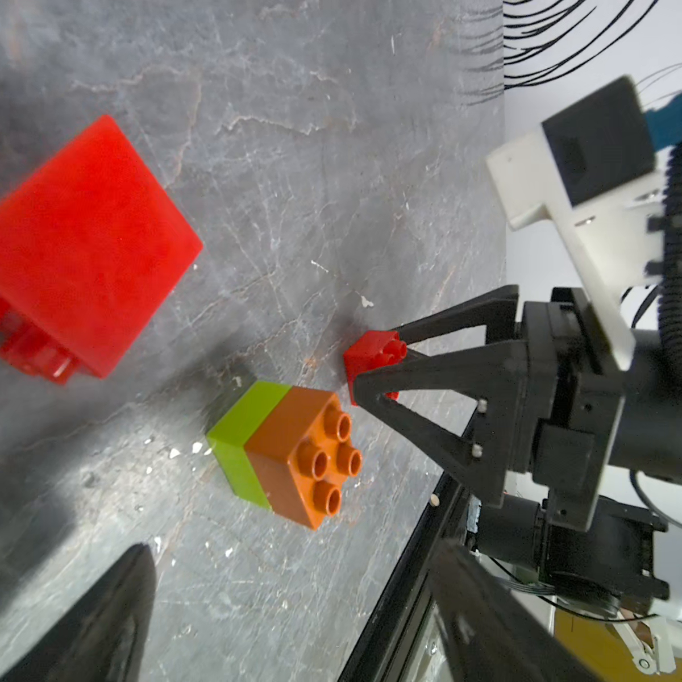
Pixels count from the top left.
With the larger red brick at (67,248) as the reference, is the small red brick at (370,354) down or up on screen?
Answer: down
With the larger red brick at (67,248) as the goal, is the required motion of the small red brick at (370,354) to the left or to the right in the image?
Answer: left
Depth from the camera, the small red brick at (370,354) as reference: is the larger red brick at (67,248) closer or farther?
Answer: closer
